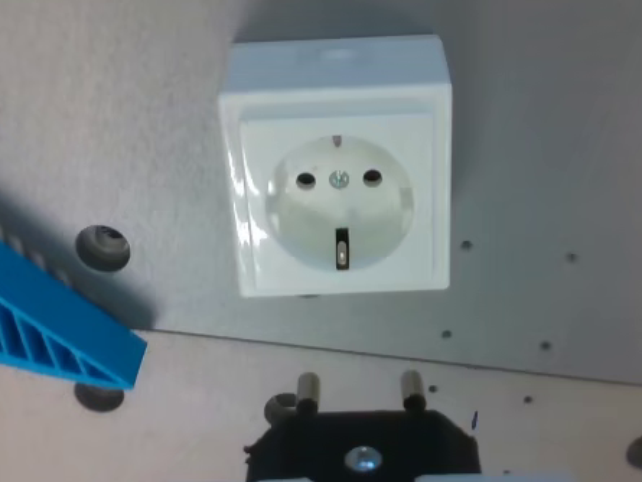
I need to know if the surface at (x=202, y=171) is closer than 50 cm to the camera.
yes
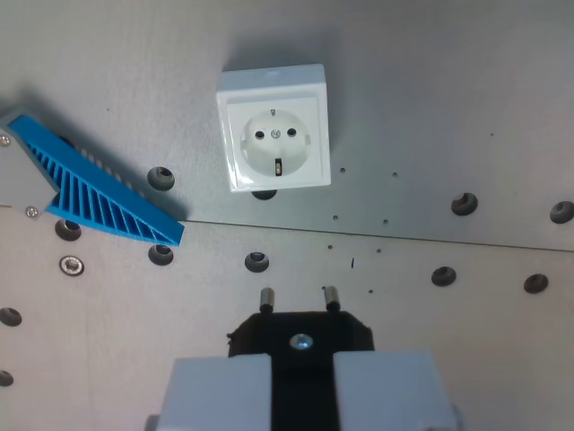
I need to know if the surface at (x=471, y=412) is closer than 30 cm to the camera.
no
